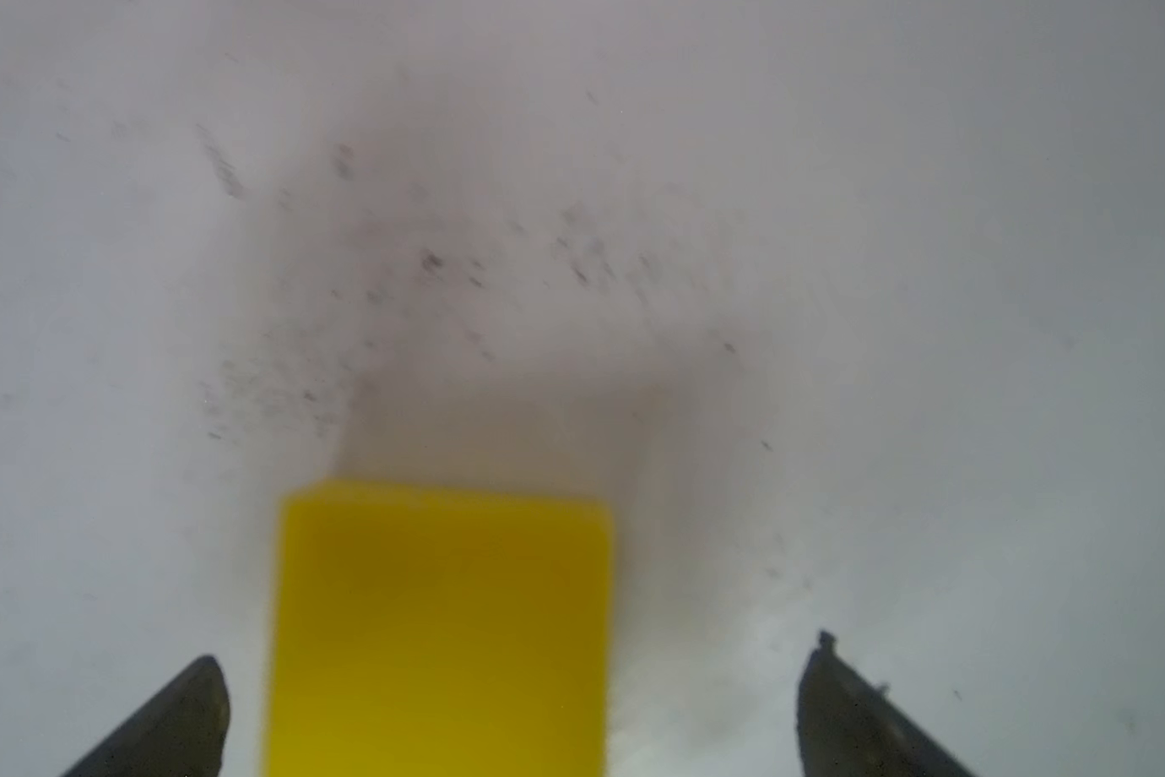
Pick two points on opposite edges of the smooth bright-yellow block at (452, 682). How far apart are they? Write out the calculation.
True size ~ 6.6 cm
Edges: (271, 675), (605, 688)
Apparent size = sqrt((605 - 271)**2 + (688 - 675)**2) = 334 px
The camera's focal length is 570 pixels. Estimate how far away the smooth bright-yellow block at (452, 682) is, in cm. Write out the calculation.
Distance from the camera = focal length * true size / apparent size = 570 * 6.6 / 334 = 11.3 cm
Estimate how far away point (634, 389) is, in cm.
13.5
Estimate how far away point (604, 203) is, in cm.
13.8
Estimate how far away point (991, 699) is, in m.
0.123
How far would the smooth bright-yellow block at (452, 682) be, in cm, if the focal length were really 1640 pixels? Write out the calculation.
Distance from the camera = focal length * true size / apparent size = 1640 * 6.6 / 334 = 32.4 cm
